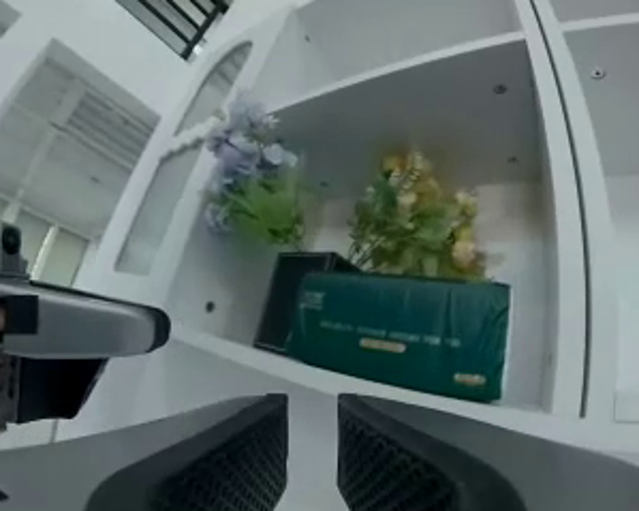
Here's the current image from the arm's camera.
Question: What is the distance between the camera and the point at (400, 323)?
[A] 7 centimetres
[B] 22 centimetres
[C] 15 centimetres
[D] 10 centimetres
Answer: B

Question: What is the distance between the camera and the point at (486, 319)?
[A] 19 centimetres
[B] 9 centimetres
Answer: A

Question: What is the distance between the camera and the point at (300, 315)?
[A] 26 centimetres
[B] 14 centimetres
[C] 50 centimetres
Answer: A

